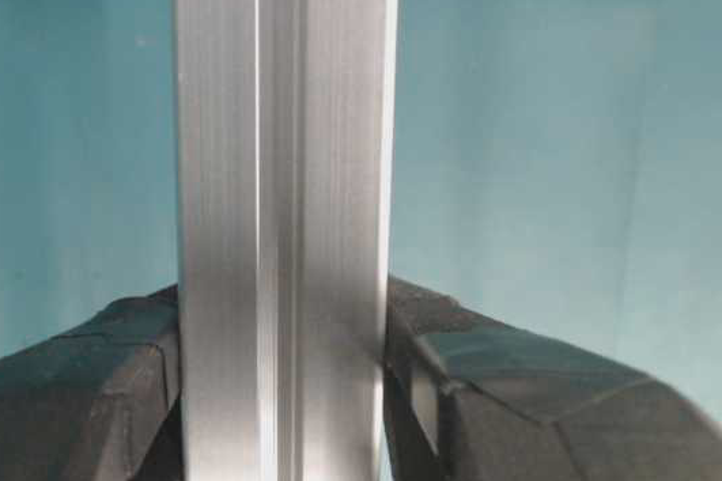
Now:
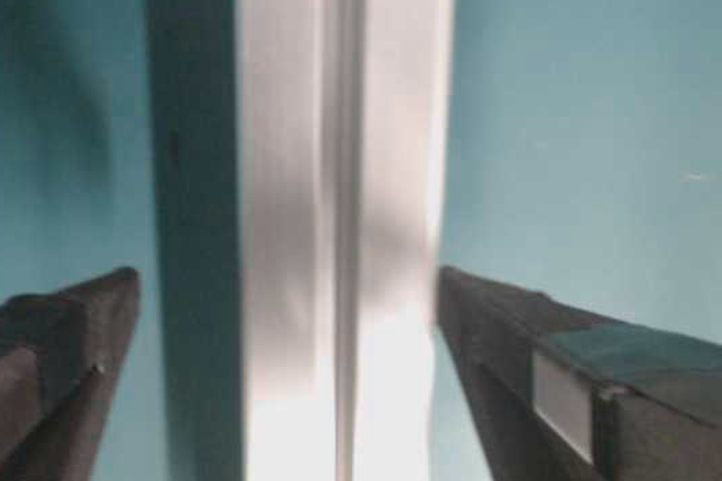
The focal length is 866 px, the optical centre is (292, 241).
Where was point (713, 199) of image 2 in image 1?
[491, 114]
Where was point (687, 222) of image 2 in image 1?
[480, 124]
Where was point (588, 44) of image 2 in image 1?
[436, 45]
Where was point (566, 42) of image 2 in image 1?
[426, 44]
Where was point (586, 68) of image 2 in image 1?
[435, 55]
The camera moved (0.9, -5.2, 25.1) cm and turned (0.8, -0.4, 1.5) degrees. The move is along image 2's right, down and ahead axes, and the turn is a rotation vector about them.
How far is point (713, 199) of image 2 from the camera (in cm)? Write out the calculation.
Same point in image 1: (491, 114)
Lens distortion: small
With the camera's turn undone = (491, 114) rotated by (-0.8, 0.4, -1.5) degrees = (494, 121)
Disparity in x = 494 - 713 = -219 px
Pixels from centre = 494 - 292 = 202 px
Depth = (focal length * move right - pixels from centre * move ahead) / disparity = (866 * 0.9 - 202 * 25.1) / (-219) = (779.4 - 5070.2) / (-219) = -4290.8 / (-219) = 19.6 cm
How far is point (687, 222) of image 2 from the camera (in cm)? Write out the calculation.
Same point in image 1: (480, 124)
Lens distortion: small
With the camera's turn undone = (480, 124) rotated by (-0.8, 0.4, -1.5) degrees = (483, 131)
Disparity in x = 483 - 687 = -204 px
Pixels from centre = 483 - 292 = 191 px
Depth = (focal length * move right - pixels from centre * move ahead) / disparity = (866 * 0.9 - 191 * 25.1) / (-204) = (779.4 - 4794.1) / (-204) = -4014.7 / (-204) = 19.7 cm
